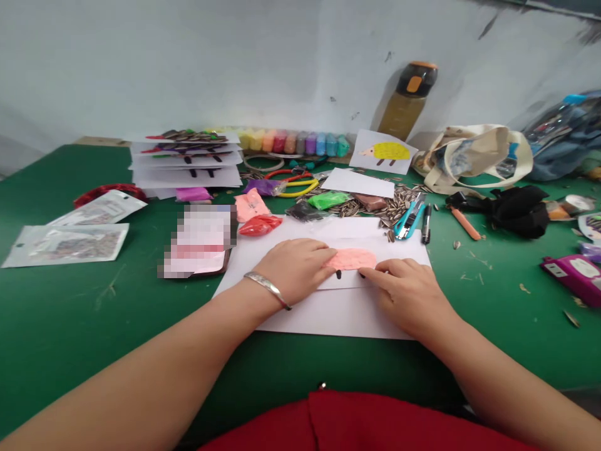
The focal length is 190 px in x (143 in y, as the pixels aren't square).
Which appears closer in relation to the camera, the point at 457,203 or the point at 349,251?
the point at 349,251

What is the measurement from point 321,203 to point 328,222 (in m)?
0.051

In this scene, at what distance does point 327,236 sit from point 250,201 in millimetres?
165

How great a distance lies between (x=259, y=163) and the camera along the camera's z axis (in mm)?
474

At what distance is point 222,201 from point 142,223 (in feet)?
0.407

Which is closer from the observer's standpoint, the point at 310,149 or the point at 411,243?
the point at 411,243

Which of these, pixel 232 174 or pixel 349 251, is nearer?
pixel 349 251

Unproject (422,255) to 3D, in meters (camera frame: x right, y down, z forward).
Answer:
(0.204, 0.068, 0.295)

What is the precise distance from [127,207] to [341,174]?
392mm

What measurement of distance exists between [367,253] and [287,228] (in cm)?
14.4

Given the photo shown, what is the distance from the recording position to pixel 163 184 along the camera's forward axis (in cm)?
37.9

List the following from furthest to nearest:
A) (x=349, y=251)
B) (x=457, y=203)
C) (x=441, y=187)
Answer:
(x=441, y=187)
(x=457, y=203)
(x=349, y=251)

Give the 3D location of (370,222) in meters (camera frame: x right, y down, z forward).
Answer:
(0.131, -0.007, 0.343)

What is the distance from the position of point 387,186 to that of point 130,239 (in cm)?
46.5

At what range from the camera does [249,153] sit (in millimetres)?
484

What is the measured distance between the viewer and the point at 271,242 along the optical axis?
1.057 feet

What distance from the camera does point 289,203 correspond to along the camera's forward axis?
393 mm

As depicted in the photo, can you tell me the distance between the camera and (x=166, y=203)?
1.245ft

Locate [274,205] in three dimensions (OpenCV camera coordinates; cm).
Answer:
(-4.8, -5.1, 39.4)

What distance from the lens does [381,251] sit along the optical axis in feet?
0.986

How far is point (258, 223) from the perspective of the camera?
1.037ft

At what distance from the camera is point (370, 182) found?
0.416m

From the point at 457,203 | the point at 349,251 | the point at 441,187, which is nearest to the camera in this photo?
the point at 349,251
